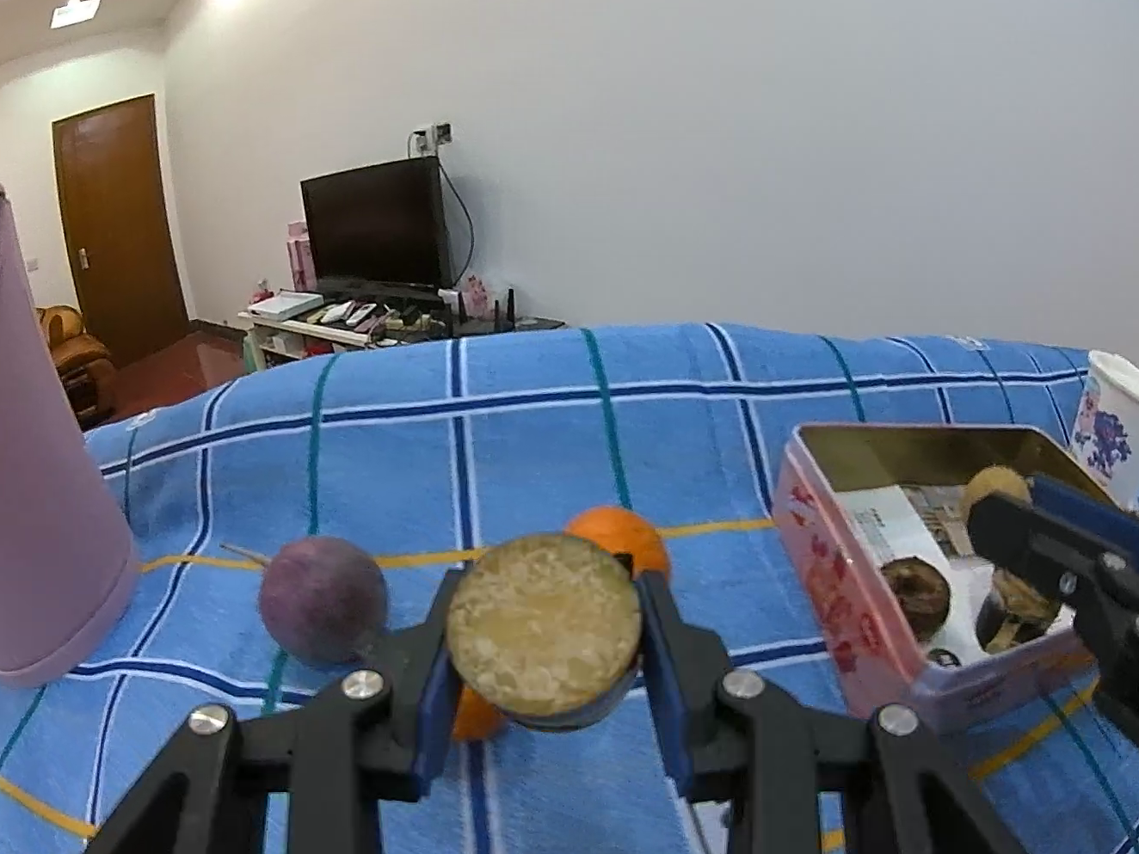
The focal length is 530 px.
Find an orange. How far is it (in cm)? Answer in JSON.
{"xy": [618, 531], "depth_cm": 19.6}
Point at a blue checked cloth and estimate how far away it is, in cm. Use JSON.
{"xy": [446, 445], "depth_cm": 26.8}
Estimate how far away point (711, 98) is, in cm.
104.3
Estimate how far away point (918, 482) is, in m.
0.261
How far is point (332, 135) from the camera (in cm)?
177.6
